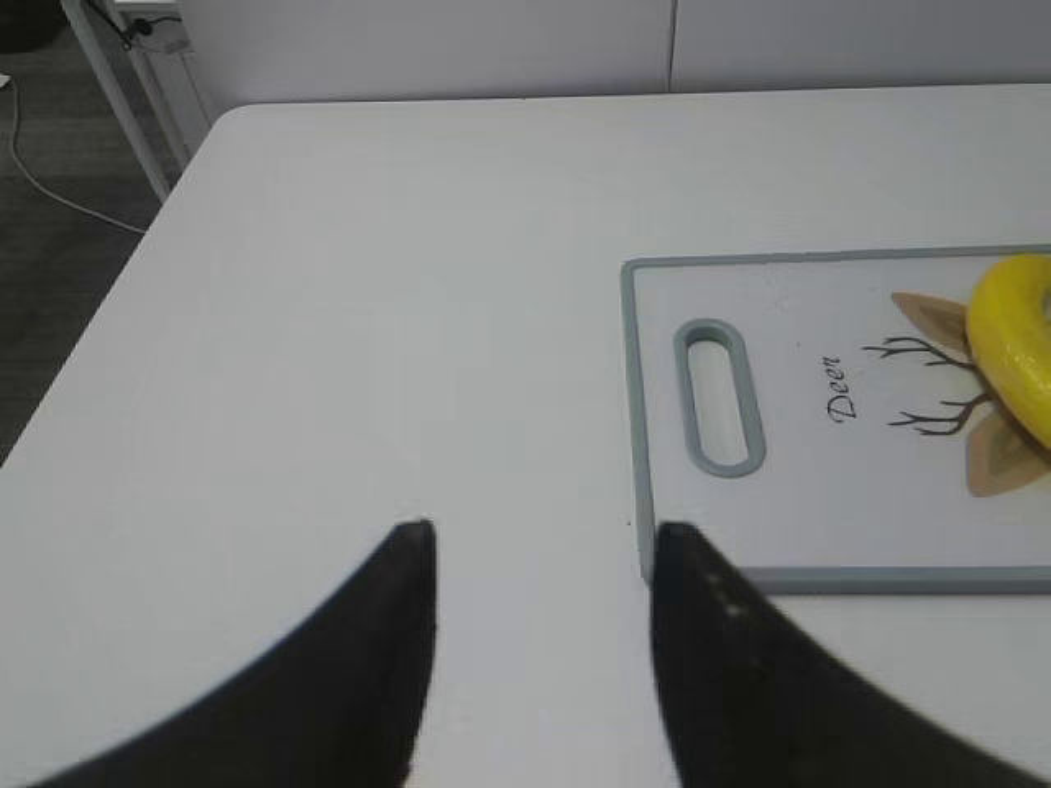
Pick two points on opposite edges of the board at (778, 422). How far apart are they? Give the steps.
Actual span ~ 19.4 cm
Opposite edges: (632, 425), (1011, 419)
Span in the image = sqrt((1011 - 632)**2 + (425 - 419)**2) = 379 px
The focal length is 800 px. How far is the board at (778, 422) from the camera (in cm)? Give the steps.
Distance from the camera = focal length * actual span / span in the image = 800 * 19.4 / 379 = 40.9 cm
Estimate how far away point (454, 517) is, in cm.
40.9
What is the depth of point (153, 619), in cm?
38.3
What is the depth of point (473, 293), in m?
0.521
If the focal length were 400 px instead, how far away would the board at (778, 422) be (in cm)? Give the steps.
Distance from the camera = focal length * actual span / span in the image = 400 * 19.4 / 379 = 20.5 cm
